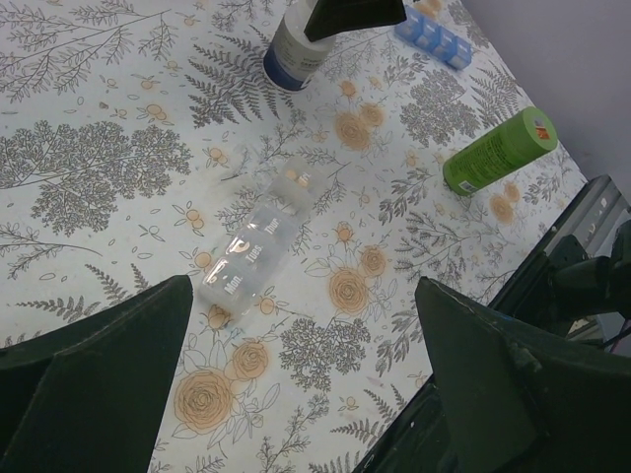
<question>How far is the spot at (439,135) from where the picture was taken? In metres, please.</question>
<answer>0.469 metres.</answer>
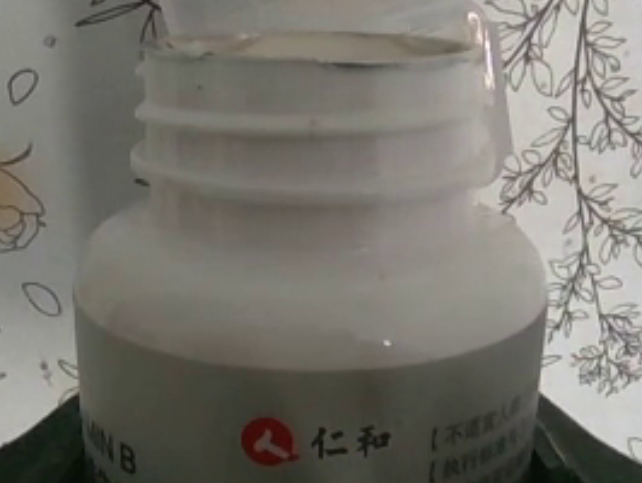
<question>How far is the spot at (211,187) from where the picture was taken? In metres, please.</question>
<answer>0.088 metres.</answer>
